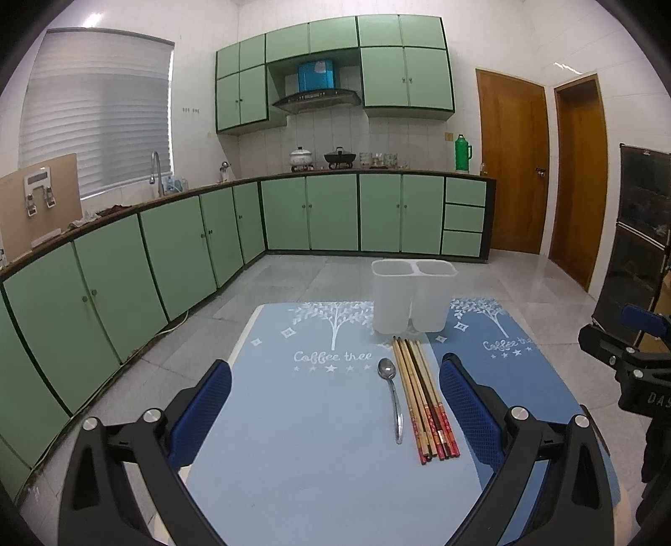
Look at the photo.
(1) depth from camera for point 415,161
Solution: 91.4in
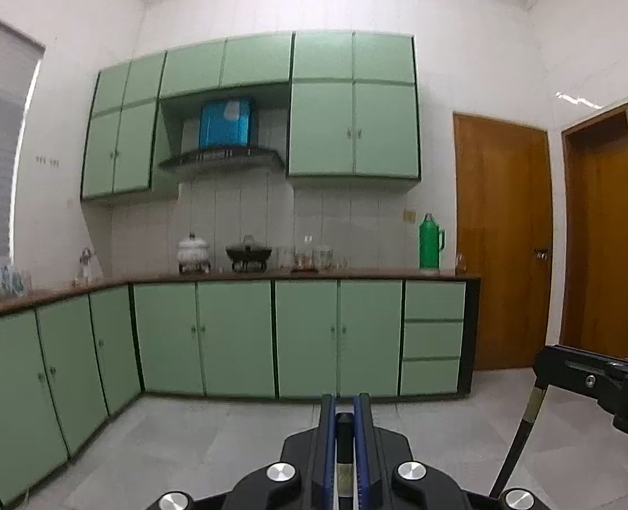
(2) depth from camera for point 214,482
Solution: 45.8in
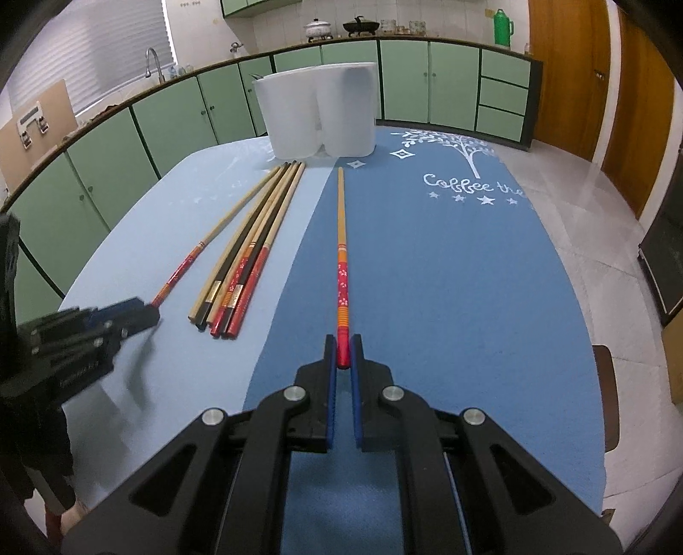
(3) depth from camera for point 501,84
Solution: 46.7in
